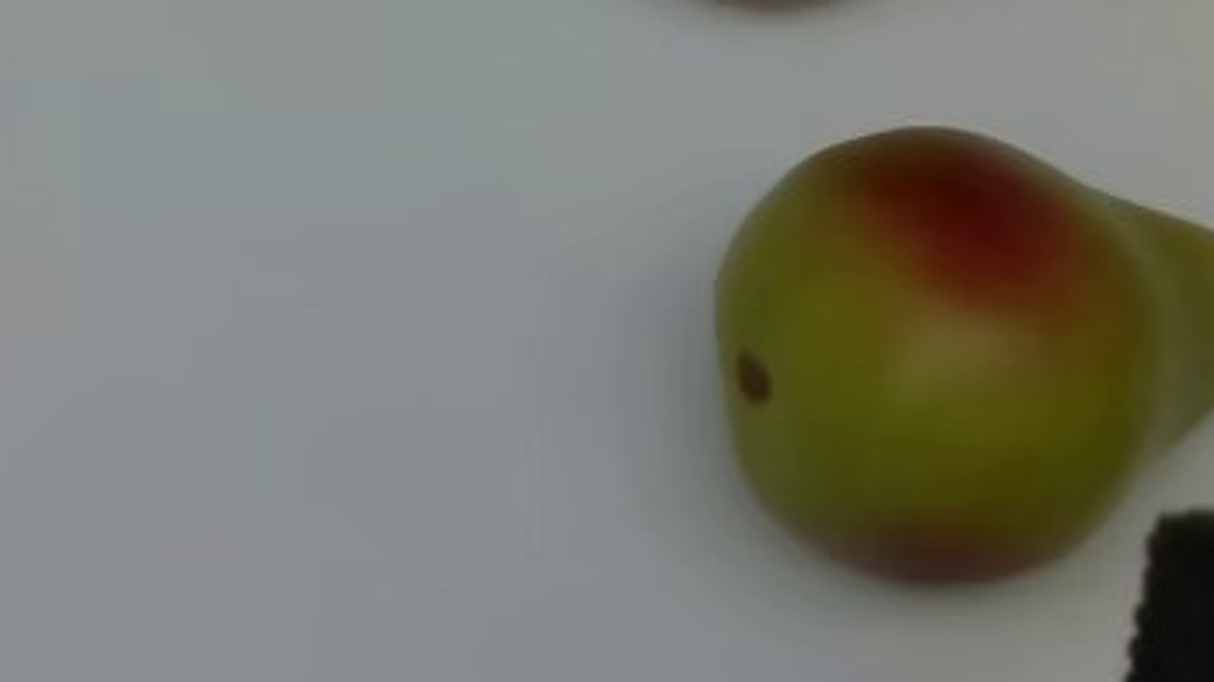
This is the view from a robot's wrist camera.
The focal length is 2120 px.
The estimated width of the pear is 0.062 meters.
